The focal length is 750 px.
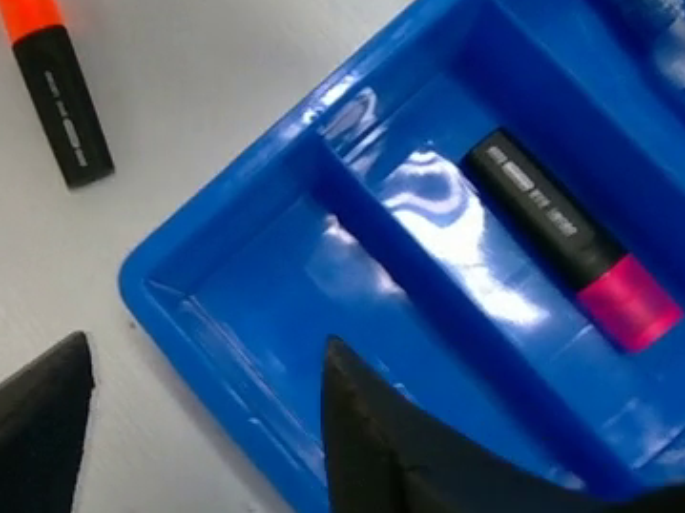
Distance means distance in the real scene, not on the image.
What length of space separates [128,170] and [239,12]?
0.298 ft

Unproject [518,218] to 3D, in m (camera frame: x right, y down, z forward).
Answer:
(0.072, -0.016, 0.325)

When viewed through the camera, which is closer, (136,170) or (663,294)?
(663,294)

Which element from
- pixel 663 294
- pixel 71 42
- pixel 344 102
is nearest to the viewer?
pixel 344 102

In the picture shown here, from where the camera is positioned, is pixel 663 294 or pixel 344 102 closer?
pixel 344 102

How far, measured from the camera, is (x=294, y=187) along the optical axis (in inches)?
12.25

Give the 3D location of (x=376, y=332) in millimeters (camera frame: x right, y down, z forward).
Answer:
(14, 33, 328)

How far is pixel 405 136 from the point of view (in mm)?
339

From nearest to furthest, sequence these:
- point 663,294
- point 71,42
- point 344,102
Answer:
1. point 344,102
2. point 663,294
3. point 71,42

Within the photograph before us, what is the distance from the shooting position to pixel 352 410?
107mm

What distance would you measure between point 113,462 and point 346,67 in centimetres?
19.7

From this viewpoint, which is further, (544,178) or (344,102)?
(544,178)

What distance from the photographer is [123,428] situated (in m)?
0.32

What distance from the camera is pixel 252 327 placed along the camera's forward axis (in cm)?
32.7

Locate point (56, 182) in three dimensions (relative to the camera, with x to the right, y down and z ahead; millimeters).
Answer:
(-134, -35, 337)

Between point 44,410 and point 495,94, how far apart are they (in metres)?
0.27

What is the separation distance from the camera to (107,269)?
1.089ft

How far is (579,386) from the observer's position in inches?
12.85

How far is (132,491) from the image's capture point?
0.32 meters

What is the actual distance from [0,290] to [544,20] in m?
0.28

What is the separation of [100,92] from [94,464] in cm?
17.2

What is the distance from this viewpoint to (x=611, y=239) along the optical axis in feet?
1.04

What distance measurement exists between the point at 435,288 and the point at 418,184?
5.3 centimetres
